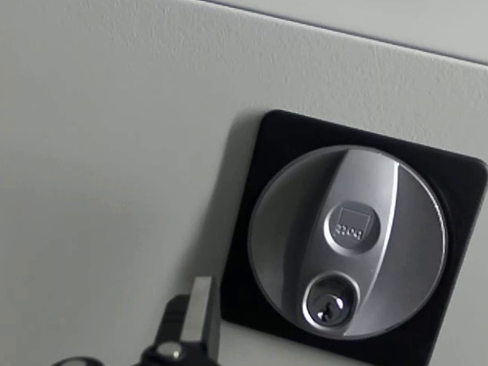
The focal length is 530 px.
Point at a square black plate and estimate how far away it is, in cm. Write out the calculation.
Pixel: (292, 133)
Endpoints: (237, 215), (458, 270)
Span in pixels = √((458 - 237)² + (270 - 215)²) = 228 px
Physical span ≈ 8.6 cm
Depth = focal length × physical span / span in pixels = 530 × 8.6 / 228 = 20.0 cm
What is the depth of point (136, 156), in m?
0.215
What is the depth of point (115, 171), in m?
0.217
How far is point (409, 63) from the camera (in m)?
0.194
